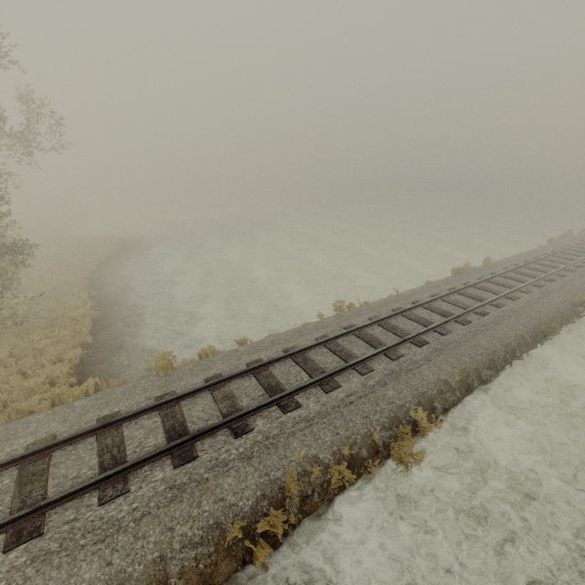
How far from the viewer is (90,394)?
29.5ft

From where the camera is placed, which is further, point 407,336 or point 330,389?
point 407,336

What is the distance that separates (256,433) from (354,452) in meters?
2.43

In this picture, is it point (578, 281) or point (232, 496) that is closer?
point (232, 496)

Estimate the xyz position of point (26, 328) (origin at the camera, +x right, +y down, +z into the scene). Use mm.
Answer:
(-11823, 1608, 13023)

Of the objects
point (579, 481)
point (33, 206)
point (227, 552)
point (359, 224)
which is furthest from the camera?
point (33, 206)

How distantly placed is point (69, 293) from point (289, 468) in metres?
15.9

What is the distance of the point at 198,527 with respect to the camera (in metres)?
5.51

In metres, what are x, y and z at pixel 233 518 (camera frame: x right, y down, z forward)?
(-1.15, 4.42, 5.71)

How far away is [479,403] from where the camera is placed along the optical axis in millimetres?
9344

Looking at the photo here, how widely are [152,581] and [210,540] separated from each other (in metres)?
1.02

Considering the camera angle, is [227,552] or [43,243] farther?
[43,243]

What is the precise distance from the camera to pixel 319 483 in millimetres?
6516

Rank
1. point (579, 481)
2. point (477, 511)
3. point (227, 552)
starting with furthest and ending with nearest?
point (579, 481) > point (477, 511) > point (227, 552)

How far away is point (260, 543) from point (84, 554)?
3072 millimetres

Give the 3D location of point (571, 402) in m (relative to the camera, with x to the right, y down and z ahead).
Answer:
(9.29, 3.67, 9.73)

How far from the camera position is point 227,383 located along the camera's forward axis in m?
8.78
